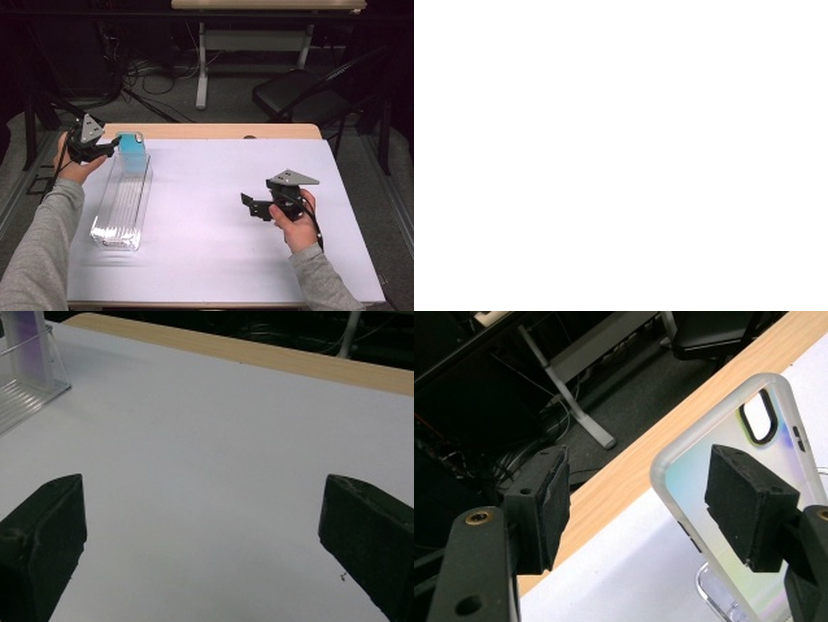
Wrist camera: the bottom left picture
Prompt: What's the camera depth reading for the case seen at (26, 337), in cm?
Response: It's roughly 32.6 cm from the lens.

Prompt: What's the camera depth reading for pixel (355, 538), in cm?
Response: It's roughly 8.6 cm from the lens.

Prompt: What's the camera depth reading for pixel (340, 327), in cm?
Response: It's roughly 177.2 cm from the lens.

